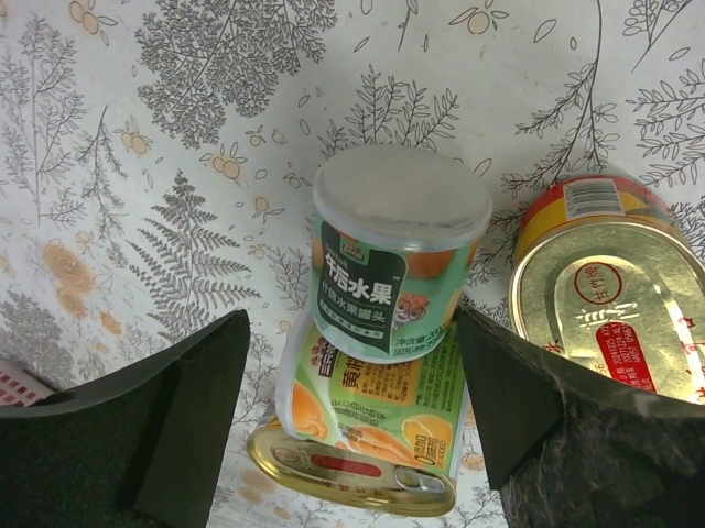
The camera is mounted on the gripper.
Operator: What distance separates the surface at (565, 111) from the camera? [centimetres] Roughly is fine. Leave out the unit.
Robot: 16
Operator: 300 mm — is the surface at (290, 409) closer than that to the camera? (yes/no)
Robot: yes
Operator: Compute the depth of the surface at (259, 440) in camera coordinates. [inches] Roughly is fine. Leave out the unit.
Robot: 12
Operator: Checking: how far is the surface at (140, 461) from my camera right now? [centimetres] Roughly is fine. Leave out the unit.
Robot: 8
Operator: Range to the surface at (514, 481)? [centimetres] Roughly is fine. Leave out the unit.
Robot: 10
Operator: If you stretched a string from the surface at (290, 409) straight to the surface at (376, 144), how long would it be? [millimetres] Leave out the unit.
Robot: 128
